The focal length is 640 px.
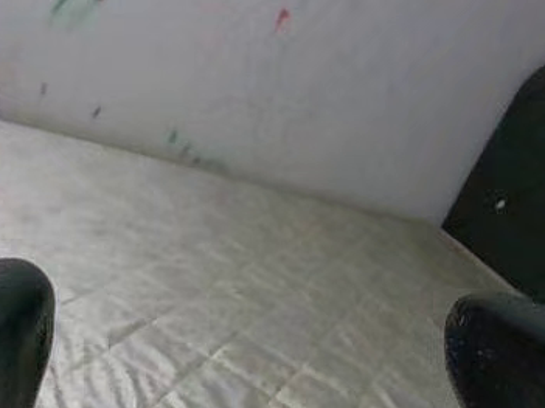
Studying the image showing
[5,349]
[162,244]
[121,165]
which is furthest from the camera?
[121,165]

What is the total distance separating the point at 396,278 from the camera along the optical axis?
4.285 feet

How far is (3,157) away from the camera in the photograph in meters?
1.06

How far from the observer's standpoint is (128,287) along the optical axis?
33.20 inches

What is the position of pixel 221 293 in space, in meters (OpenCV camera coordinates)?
(-0.078, 0.136, 0.938)

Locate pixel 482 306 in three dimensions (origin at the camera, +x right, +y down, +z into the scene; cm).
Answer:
(3.1, 1.6, 9.7)

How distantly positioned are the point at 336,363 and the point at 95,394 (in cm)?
38.1

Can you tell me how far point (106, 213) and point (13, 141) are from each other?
0.865ft

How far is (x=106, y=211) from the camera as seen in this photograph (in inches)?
40.71

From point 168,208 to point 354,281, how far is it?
376 mm

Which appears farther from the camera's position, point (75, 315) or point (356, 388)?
point (356, 388)

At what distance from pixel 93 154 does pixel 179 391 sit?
684 mm

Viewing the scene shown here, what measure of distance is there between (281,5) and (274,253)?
54.8cm

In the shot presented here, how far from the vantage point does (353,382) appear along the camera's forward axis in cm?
85.9

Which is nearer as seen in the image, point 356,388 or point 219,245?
point 356,388

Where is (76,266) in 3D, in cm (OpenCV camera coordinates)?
(-26.8, 8.5, 83.9)

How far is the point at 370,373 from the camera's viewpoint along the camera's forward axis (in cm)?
90.7

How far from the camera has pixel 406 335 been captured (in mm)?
1070

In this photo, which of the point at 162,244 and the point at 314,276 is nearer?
the point at 162,244

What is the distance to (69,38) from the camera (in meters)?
1.23

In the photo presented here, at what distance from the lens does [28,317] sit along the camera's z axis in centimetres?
8.4

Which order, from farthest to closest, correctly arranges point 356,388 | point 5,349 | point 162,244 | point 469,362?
point 162,244 → point 356,388 → point 469,362 → point 5,349

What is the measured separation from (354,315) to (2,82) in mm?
801
